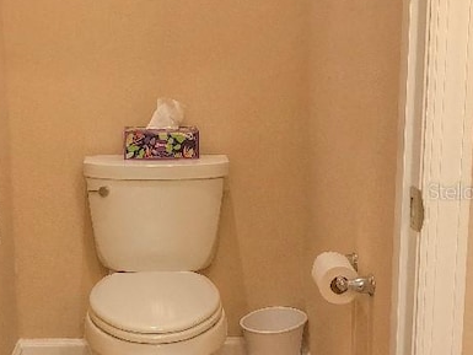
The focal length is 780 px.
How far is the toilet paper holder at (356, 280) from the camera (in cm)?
169.6
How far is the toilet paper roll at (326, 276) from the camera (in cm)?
175.1
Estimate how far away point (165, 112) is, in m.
2.453
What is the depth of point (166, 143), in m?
2.418
